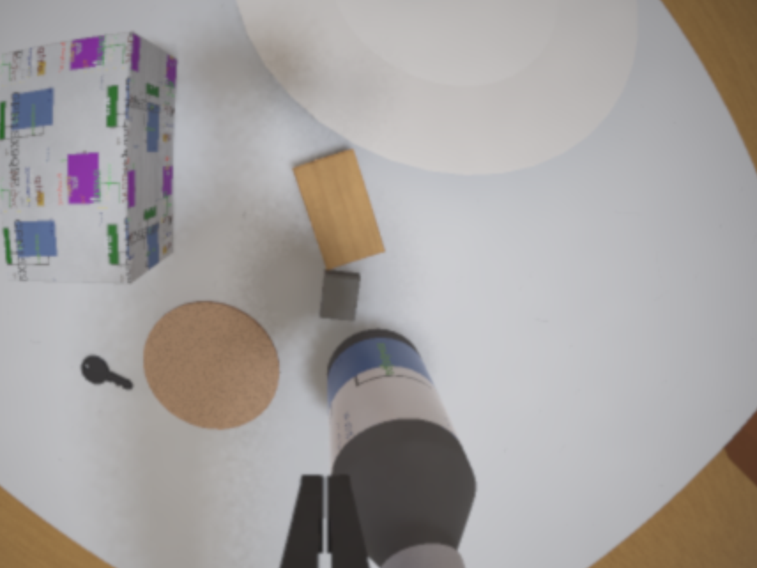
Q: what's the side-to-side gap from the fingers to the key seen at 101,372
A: left 0.147 metres
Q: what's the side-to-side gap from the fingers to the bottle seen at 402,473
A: right 0.027 metres
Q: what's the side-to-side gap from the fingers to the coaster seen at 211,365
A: left 0.070 metres
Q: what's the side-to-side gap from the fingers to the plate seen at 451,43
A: right 0.068 metres
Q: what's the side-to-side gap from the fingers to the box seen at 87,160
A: left 0.102 metres
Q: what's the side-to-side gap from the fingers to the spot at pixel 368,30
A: right 0.022 metres
